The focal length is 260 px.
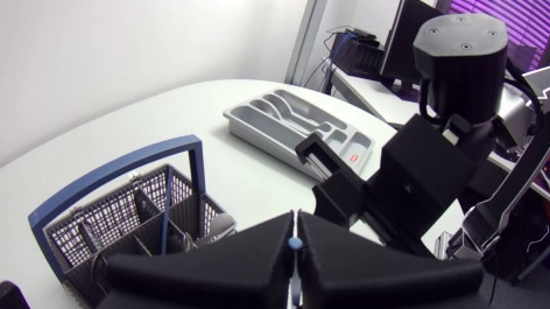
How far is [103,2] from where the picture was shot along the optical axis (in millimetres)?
461

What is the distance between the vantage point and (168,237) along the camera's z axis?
1.011 ft

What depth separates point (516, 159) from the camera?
110.4cm

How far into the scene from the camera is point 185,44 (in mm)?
782

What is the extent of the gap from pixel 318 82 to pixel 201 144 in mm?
1471

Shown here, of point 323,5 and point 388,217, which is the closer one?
point 388,217

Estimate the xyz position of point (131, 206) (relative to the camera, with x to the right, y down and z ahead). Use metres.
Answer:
(-0.209, 0.075, 0.336)

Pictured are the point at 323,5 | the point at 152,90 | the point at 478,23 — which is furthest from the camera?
the point at 323,5

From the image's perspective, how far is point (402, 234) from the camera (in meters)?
0.147

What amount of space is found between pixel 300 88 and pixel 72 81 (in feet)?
2.717

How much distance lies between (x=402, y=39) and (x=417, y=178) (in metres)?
1.274

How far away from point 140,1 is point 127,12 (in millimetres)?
45

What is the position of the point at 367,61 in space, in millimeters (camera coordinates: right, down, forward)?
(513, -525, 1350)

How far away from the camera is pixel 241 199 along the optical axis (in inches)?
19.92

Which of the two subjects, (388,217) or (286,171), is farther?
(286,171)

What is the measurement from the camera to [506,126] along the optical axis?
0.130 meters

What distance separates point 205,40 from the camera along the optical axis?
2.776 feet

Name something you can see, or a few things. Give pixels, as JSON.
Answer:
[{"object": "organizer", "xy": [296, 130]}]
